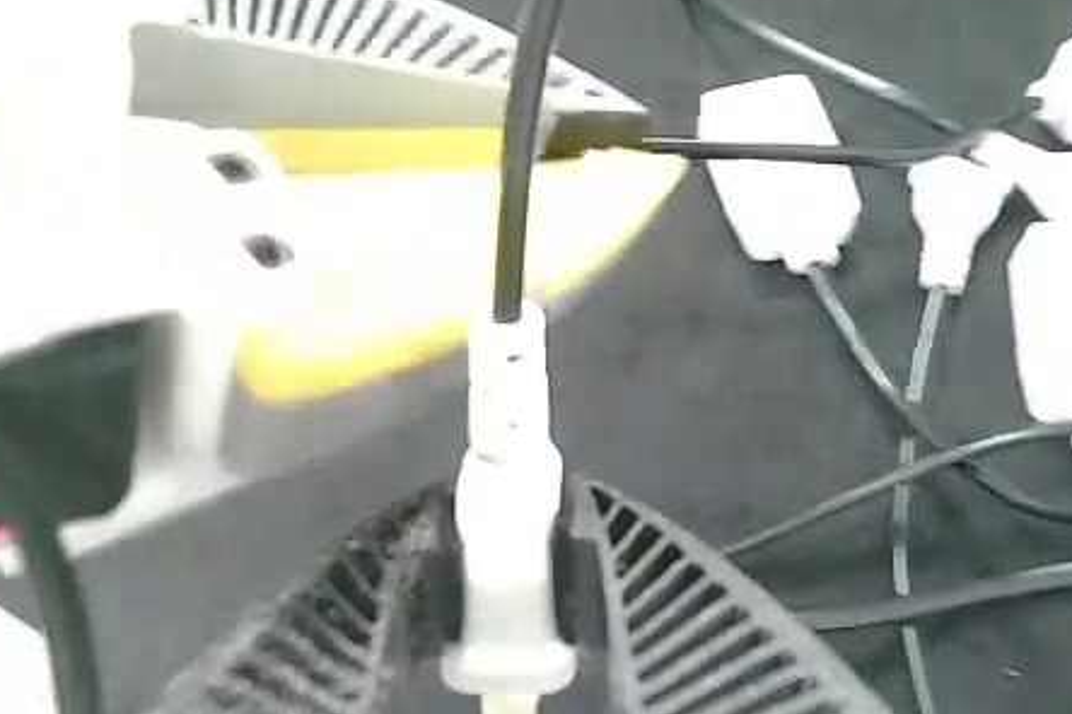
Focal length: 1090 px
the white plug at (x=957, y=191) ↔ the small white connector at (x=505, y=659) distance - 218 mm
width of the white plug at (x=957, y=191) in scene - 20 mm
front-most of the white plug at (x=957, y=191), the small white connector at (x=505, y=659) - the small white connector
the white plug at (x=957, y=191) len - 34 mm
